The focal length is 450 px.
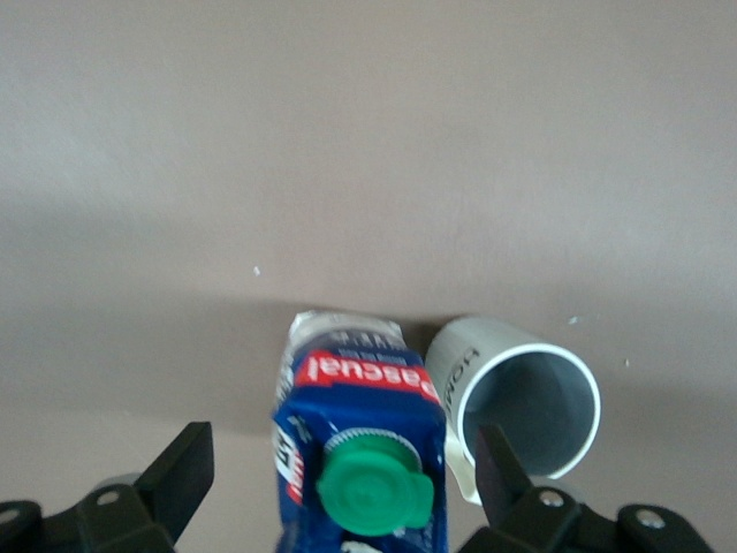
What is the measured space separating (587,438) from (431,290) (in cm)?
13.7

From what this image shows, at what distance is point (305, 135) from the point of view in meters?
0.302

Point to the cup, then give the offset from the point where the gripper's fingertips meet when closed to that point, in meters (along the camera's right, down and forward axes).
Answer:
(531, 398), offset (0.113, 0.013, 0.123)

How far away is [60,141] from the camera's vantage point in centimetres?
28.7

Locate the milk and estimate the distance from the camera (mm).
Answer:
[356, 398], 170 mm

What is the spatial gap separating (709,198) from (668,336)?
110 millimetres

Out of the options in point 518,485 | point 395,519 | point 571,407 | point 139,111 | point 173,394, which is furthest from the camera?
point 173,394

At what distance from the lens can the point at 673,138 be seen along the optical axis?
0.329 metres

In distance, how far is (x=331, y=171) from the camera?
307mm

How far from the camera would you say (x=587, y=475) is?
1.169 feet

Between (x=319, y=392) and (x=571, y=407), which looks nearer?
(x=319, y=392)

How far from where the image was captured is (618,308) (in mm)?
341

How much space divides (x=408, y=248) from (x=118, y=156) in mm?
204

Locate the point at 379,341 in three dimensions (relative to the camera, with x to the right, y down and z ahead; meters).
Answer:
(0.004, 0.031, 0.231)

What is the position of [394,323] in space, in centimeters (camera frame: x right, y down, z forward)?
(1.6, 3.0, 32.4)

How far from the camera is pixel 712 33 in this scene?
32.3 centimetres

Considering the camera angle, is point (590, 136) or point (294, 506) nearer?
point (294, 506)

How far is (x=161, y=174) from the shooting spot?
0.970 feet

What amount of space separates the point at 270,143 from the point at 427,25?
0.134 metres
